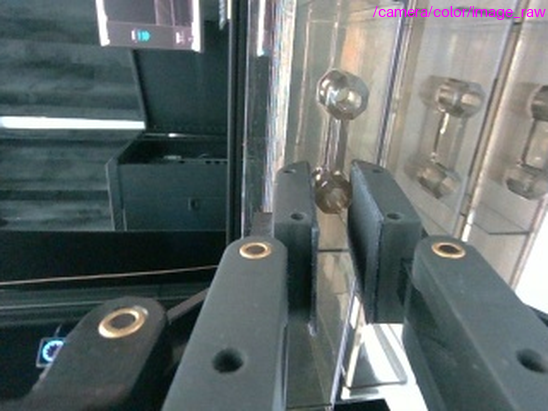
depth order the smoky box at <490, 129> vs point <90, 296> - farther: point <90, 296>
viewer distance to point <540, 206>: 5 in
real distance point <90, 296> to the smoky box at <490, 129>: 48 in
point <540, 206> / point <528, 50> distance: 2 in
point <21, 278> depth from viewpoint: 44 in
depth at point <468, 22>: 4 in
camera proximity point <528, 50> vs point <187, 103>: point <528, 50>
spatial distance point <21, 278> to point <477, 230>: 50 in
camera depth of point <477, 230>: 5 in
